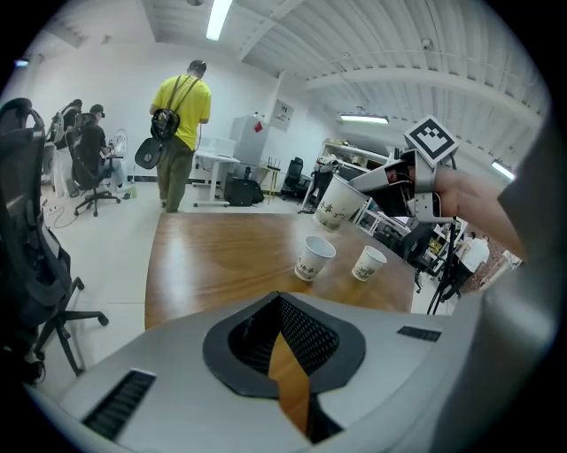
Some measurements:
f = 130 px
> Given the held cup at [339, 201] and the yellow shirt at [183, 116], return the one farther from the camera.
yellow shirt
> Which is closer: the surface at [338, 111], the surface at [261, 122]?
surface at [261, 122]
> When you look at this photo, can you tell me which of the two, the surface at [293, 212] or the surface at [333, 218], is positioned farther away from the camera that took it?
surface at [293, 212]
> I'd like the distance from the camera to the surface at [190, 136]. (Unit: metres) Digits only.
0.97
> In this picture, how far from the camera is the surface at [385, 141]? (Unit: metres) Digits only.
2.74
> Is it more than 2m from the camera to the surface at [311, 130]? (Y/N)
Y.
